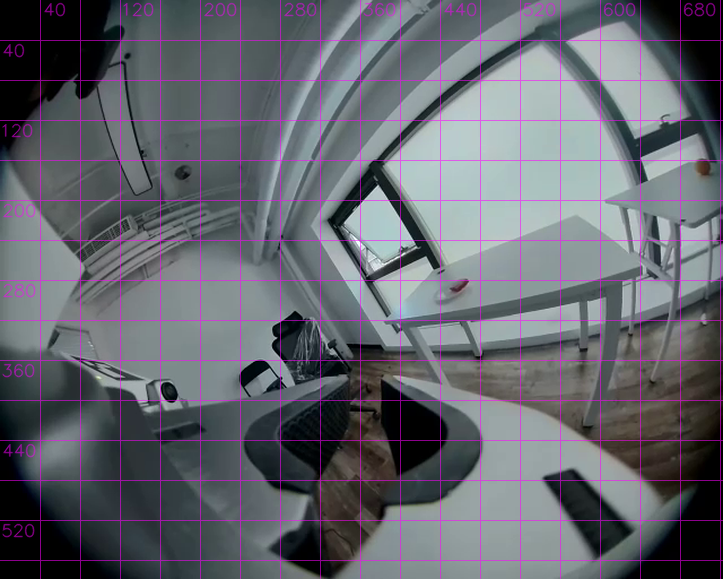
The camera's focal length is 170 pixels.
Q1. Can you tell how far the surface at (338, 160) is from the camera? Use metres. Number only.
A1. 1.21

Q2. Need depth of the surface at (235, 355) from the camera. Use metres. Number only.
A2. 1.93

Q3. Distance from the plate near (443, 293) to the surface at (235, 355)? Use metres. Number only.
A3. 2.60

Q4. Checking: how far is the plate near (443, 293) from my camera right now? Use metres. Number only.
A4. 0.69

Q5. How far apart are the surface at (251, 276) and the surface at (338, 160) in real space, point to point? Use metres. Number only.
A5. 2.04

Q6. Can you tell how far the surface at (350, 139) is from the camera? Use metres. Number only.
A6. 1.05

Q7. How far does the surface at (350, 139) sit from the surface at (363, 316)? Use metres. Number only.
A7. 1.79

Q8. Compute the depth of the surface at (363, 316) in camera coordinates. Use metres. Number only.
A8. 2.07

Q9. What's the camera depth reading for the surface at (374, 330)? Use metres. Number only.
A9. 2.06

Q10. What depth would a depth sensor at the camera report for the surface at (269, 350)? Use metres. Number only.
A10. 2.19

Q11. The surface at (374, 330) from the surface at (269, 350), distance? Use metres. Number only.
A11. 1.53

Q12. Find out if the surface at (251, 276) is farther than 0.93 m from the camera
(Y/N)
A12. Y

